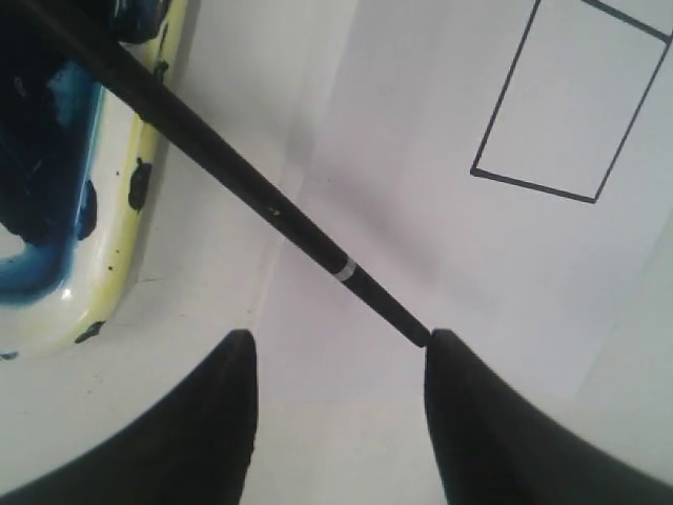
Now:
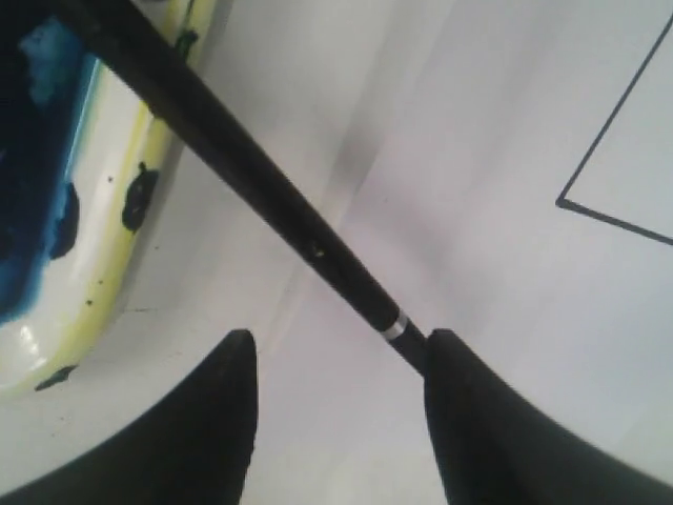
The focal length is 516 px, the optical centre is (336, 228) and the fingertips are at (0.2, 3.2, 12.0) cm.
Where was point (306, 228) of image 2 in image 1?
[265, 196]
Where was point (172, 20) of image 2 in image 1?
[150, 56]
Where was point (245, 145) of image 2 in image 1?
[215, 141]
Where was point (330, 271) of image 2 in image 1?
[287, 228]
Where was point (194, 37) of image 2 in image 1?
[166, 66]
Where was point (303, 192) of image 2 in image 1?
[262, 172]
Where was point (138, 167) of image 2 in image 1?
[136, 162]
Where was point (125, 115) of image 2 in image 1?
[124, 124]
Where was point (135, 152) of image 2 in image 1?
[133, 150]
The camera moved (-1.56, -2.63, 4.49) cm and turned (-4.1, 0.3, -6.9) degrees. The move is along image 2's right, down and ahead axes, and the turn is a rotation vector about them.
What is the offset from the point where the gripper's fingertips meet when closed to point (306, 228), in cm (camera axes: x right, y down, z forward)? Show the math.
Same point in image 1: (265, 196)
Lens distortion: small
Corrected for the turn = (265, 196) rotated by (4.1, -0.3, 6.9) degrees = (268, 150)
Shift in y = 150 − 228 = -78 px
Pixels from centre = 150 − 228 = -78 px
Depth = (focal length × move down − pixels from centre × move ahead) / shift = (516 × (-2.63) − (-78) × 4.49) / (-78) = (-1357.08 − (-350.22)) / (-78) = -1006.86 / (-78) = 12.9 cm
Right of the camera = (x − centre x) × depth / focal length = (306 − 336) × 12.9 / 516 = -0.8 cm
Down from the camera = (y − centre y) × depth / focal length = (228 − 228) × 12.9 / 516 = 0.0 cm
Offset = (right, down, depth) − fingertips = (-0.8, 0.0, 12.9) − (0.2, 3.2, 12.0) = (-1.0, -3.2, 0.9) cm
Would the fingertips close on that exact spot? no
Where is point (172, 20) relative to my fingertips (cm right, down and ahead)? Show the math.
Same point in image 1: (150, 56)
Lens distortion: small
Corrected for the turn = (150, 56) rotated by (4.1, -0.3, 6.9) degrees = (167, -9)
Shift in y = -9 − 20 = -29 px
Pixels from centre = -9 − 228 = -237 px
Depth = (focal length × move down − pixels from centre × move ahead) / shift = (516 × (-2.63) − (-237) × 4.49) / (-29) = (-1357.08 − (-1064.13)) / (-29) = -292.95 / (-29) = 10.1 cm
Right of the camera = (x − centre x) × depth / focal length = (172 − 336) × 10.1 / 516 = -3.2 cm
Down from the camera = (y − centre y) × depth / focal length = (20 − 228) × 10.1 / 516 = -4.1 cm
Offset = (right, down, depth) − fingertips = (-3.2, -4.1, 10.1) − (0.2, 3.2, 12.0) = (-3.4, -7.3, -1.9) cm
Would the fingertips close on that exact spot? no
